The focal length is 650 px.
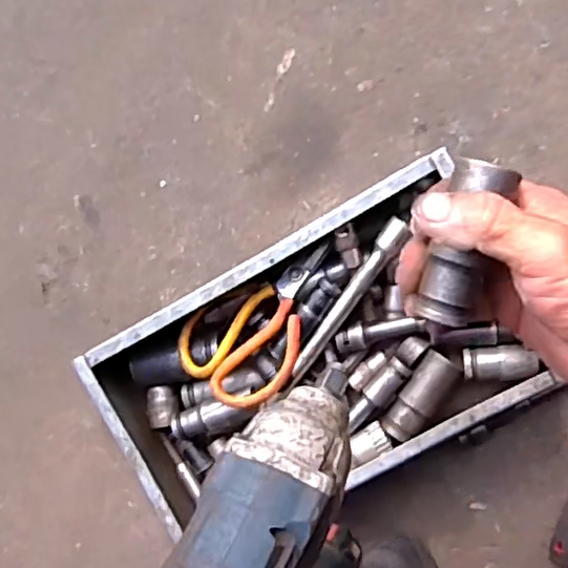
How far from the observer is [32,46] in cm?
63.6

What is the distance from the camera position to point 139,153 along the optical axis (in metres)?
0.62

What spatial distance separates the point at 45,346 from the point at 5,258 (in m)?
0.09

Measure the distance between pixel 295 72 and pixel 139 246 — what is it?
0.21m

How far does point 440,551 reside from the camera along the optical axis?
1.826 feet

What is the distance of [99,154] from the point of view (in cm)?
63.0

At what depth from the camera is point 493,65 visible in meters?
0.57

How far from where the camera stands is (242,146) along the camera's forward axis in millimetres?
603

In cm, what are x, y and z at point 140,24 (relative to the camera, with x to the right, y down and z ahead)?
(-12.6, -22.6, 61.8)

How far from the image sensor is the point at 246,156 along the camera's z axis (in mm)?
603

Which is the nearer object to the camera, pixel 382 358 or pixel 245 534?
pixel 245 534

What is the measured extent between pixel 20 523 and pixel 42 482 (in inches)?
1.89

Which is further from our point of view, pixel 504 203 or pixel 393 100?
pixel 393 100

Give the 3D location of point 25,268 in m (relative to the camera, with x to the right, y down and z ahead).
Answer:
(-0.242, -0.011, 0.637)

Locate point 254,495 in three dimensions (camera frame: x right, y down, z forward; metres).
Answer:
(-0.012, 0.090, 0.268)

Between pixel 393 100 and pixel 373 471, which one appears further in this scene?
pixel 393 100

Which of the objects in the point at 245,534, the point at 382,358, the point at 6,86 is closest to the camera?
the point at 245,534

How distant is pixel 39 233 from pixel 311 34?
0.31 meters

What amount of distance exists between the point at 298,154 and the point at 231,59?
0.10m

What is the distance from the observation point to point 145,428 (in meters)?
0.58

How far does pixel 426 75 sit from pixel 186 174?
0.752 feet

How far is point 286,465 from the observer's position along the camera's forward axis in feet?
0.91

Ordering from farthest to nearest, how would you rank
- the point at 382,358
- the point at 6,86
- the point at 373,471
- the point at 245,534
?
the point at 6,86
the point at 382,358
the point at 373,471
the point at 245,534
